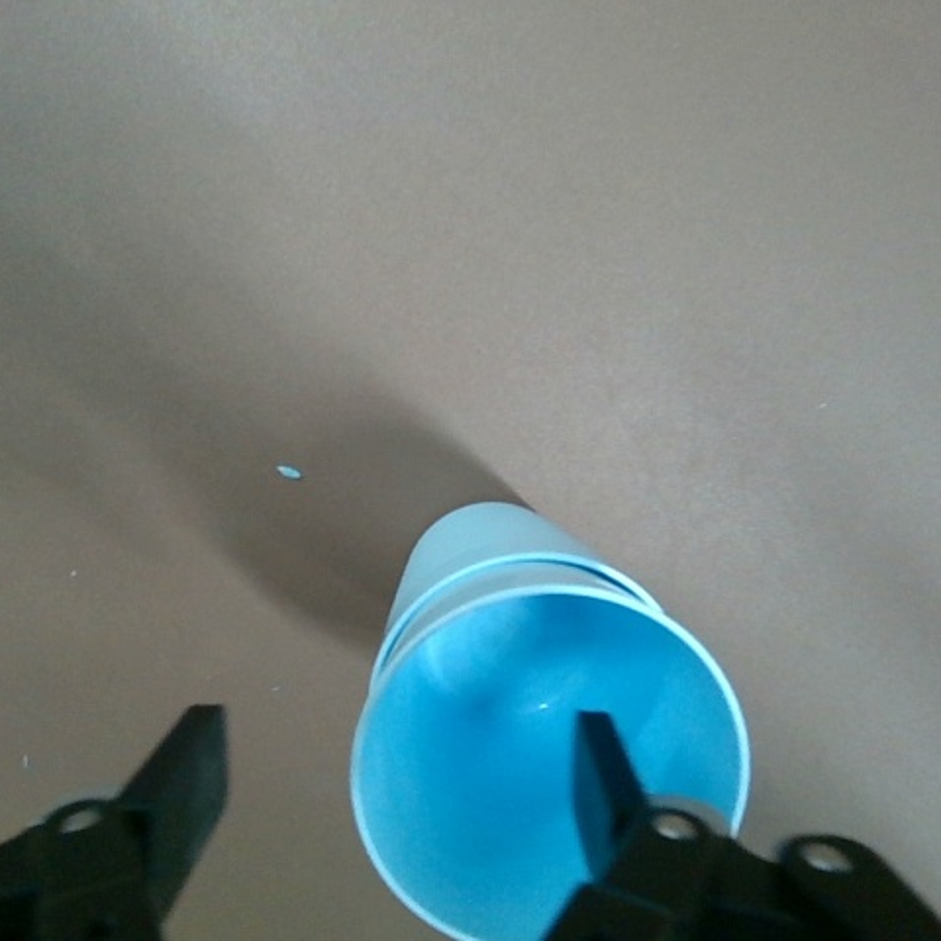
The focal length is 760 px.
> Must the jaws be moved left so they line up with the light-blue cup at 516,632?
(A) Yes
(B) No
B
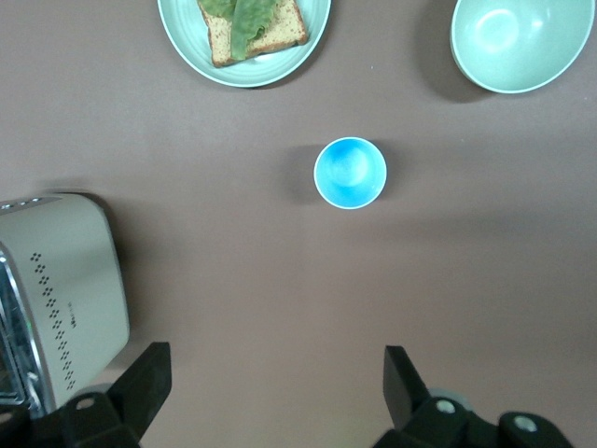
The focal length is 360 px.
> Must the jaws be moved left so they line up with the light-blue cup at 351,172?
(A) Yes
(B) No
B
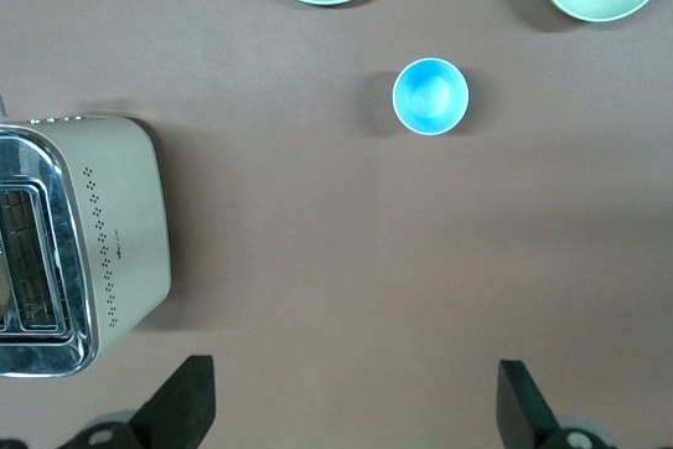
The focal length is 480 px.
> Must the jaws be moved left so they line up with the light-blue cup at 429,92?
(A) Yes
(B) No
B
